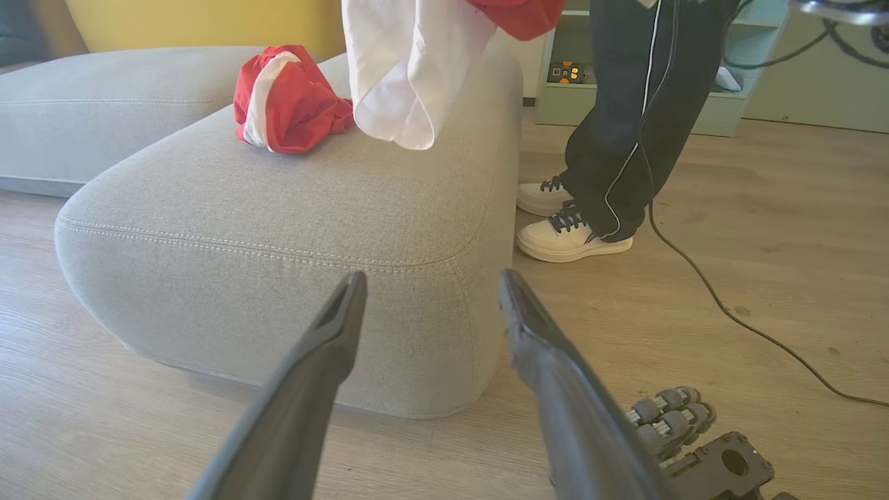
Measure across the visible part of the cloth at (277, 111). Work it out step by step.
Actual span: about 12.4 cm
Endpoints: (244, 141), (322, 73)
Apparent span = sqrt((322 - 244)^2 + (141 - 73)^2) = 103 px
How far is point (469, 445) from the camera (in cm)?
49.4
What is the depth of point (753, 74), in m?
1.362
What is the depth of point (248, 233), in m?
0.329
